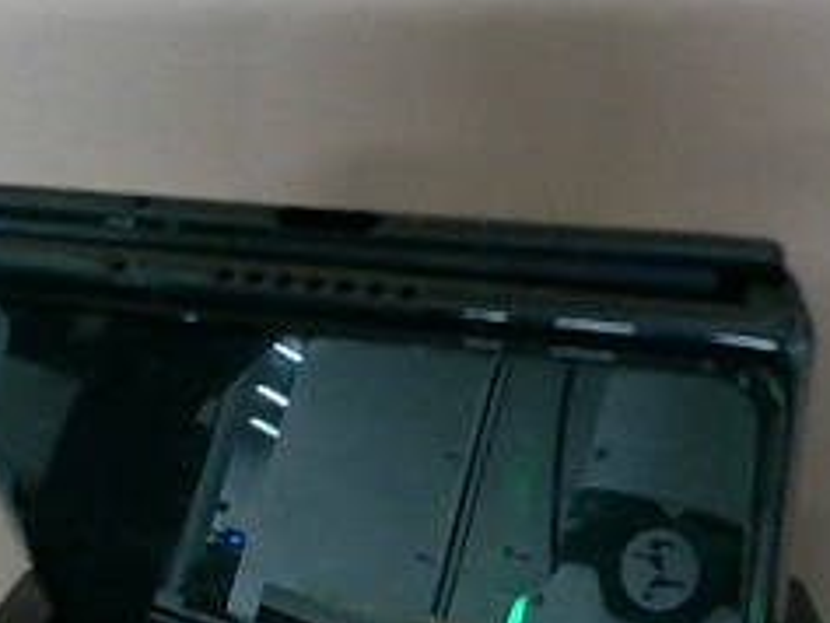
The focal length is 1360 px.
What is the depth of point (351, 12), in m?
0.180
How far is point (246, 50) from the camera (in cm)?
18.2
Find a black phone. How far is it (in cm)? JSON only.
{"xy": [383, 484], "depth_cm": 11.1}
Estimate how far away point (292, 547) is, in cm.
11.9
